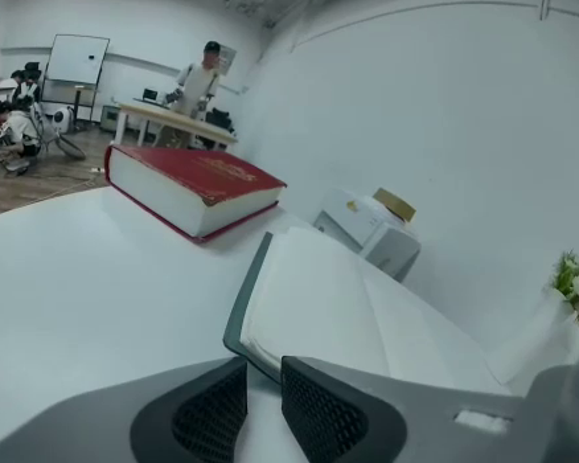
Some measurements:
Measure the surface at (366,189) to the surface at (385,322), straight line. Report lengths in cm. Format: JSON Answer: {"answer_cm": 86.6}
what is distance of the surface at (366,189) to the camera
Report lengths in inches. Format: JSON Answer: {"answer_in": 39.3}
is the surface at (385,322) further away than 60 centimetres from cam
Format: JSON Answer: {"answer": false}
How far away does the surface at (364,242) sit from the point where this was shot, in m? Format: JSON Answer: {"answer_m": 0.603}
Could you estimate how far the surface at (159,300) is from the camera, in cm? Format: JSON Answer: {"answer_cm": 11.9}
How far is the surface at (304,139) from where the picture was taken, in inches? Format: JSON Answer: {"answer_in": 61.8}
